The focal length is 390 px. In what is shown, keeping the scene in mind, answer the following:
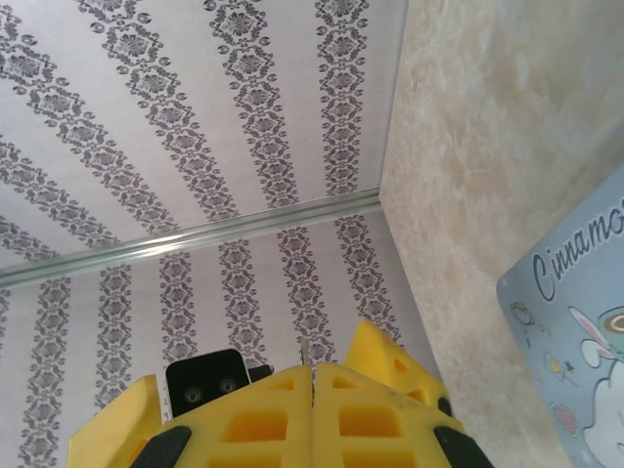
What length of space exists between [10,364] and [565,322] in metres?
0.977

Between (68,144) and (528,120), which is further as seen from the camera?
(68,144)

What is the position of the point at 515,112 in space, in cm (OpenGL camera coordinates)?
(16.0, 9.5, -30.1)

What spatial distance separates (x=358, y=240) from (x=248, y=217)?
0.250 m

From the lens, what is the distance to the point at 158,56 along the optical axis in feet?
1.627

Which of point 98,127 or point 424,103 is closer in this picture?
point 424,103

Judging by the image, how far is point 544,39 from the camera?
0.254 m

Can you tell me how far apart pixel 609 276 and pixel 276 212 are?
75.2 cm

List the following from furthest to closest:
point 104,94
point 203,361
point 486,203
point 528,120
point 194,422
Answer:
point 104,94 → point 486,203 → point 528,120 → point 203,361 → point 194,422

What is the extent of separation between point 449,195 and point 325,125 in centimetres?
28.9

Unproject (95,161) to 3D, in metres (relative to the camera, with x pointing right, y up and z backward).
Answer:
(-0.358, 0.119, -0.632)

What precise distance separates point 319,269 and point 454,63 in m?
0.527

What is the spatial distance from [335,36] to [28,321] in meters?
0.840

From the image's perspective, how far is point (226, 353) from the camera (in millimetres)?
219

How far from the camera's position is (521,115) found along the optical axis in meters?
0.294

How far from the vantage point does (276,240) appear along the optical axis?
2.841 feet

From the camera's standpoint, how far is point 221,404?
71 millimetres

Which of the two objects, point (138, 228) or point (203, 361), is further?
point (138, 228)

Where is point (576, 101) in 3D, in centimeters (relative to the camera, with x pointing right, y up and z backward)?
(16.5, 8.3, -23.8)

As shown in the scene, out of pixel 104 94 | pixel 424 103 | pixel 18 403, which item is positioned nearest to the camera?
pixel 424 103

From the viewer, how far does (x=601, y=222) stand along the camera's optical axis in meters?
0.143

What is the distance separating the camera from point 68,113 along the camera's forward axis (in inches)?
21.36

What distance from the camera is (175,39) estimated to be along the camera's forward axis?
1.578ft
